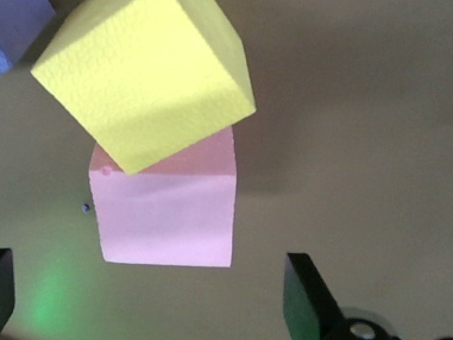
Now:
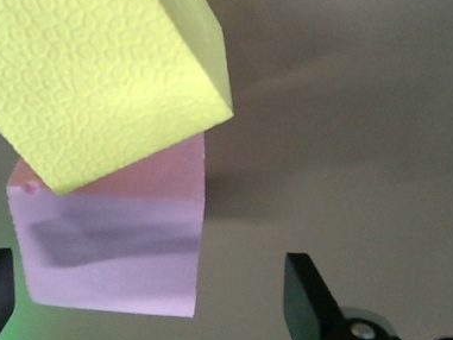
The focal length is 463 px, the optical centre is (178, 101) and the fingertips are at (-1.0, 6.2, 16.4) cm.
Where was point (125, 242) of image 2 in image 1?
[177, 209]
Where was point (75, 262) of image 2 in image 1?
[138, 226]
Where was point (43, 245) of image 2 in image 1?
[114, 214]
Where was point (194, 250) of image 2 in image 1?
[230, 213]
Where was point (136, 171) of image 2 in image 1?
[184, 155]
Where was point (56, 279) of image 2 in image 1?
[123, 241]
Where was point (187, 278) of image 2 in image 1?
[224, 236]
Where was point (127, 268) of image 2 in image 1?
[178, 229]
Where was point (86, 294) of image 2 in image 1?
[145, 251]
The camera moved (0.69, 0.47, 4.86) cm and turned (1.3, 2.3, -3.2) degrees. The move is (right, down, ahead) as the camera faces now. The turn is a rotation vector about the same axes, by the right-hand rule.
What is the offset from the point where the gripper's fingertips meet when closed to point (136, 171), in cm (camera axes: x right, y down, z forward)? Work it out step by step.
Match in image 1: (184, 155)
Lens distortion: small
With the camera's turn undone = (184, 155) rotated by (-1.3, -2.3, 3.2) degrees = (162, 165)
Shift in x = 162 - 136 = 26 px
Pixels from centre = 162 - 178 = -16 px
Depth = (focal length · move right - pixels from centre · move ahead) / shift = (463 · 0.69 - (-16) · 4.86) / 26 = (319.47 - (-77.76)) / 26 = 397.23 / 26 = 15.3 cm
Right of the camera = (x - centre x) · depth / focal length = (136 - 178) · 15.3 / 463 = -1.4 cm
Down from the camera = (y - centre y) · depth / focal length = (171 - 101) · 15.3 / 463 = 2.3 cm
Offset = (right, down, depth) - fingertips = (-1.4, 2.3, 15.3) - (-1.0, 6.2, 16.4) = (-0.4, -3.9, -1.1) cm
Between the fingers? no
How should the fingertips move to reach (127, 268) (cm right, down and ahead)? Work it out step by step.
Match in image 1: (178, 229)
Lens distortion: small
With the camera's turn undone = (178, 229) rotated by (-1.3, -2.3, 3.2) degrees = (152, 240)
Shift in y = 240 - 268 = -28 px
Pixels from centre = 240 - 101 = 139 px
Depth = (focal length · move down - pixels from centre · move ahead) / shift = (463 · 0.47 - 139 · 4.86) / (-28) = (217.61 - 675.54) / (-28) = -457.93 / (-28) = 16.4 cm
Right of the camera = (x - centre x) · depth / focal length = (127 - 178) · 16.4 / 463 = -1.8 cm
Down from the camera = (y - centre y) · depth / focal length = (268 - 101) · 16.4 / 463 = 5.9 cm
Offset = (right, down, depth) - fingertips = (-1.8, 5.9, 16.4) - (-1.0, 6.2, 16.4) = (-0.8, -0.3, 0.0) cm
Between the fingers? yes
